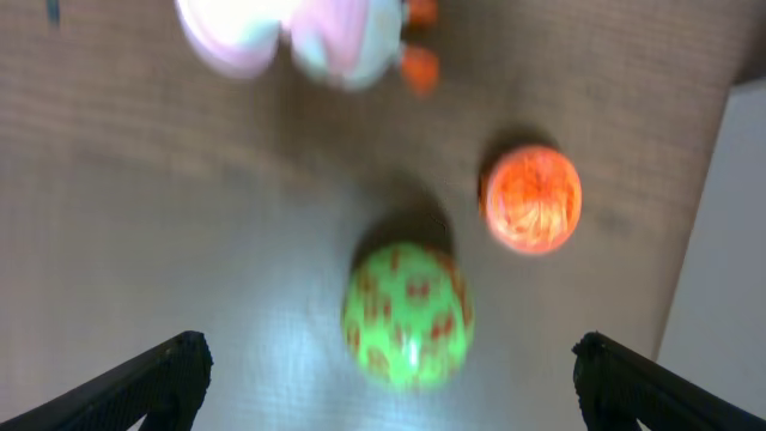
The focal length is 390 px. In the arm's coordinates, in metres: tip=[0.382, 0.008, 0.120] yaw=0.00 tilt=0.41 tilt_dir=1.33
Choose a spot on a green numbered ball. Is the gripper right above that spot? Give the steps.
Green numbered ball: pixel (408, 309)
Going straight down, the gripper lands at: (365, 281)
Error right in the picture ~ 0.018 m
Error up in the picture ~ -0.009 m
Picture right, in the arm's axes = (cos(yaw), sin(yaw)) = (cos(0.00), sin(0.00)) = (1.000, 0.000)
Picture up, in the arm's axes = (-sin(yaw), cos(yaw)) = (0.000, 1.000)
Move = error right * picture right + error up * picture up = 0.018 * (1.000, 0.000) + (-0.009) * (0.000, 1.000) = (0.018, -0.009) m
New position = tip + move = (0.382, 0.008) + (0.018, -0.009) = (0.400, -0.001) m
Distance to move = sqrt(0.018**2 + (-0.009)**2) = 0.02012 m
Lined up (within 0.02 m)? 0.02012 >= 0.02, so no
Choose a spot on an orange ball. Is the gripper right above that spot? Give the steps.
Orange ball: pixel (530, 187)
Going straight down, the gripper lands at: (365, 281)
Error right in the picture ~ 0.087 m
Error up in the picture ~ 0.043 m
Picture right, in the arm's axes = (cos(yaw), sin(yaw)) = (cos(0.00), sin(0.00)) = (1.000, 0.000)
Picture up, in the arm's axes = (-sin(yaw), cos(yaw)) = (0.000, 1.000)
Move = error right * picture right + error up * picture up = 0.087 * (1.000, 0.000) + 0.043 * (0.000, 1.000) = (0.087, 0.043) m
New position = tip + move = (0.382, 0.008) + (0.087, 0.043) = (0.469, 0.051) m
Distance to move = sqrt(0.087**2 + 0.043**2) = 0.097 m
Lined up (within 0.02 m)? 0.097 >= 0.02, so no
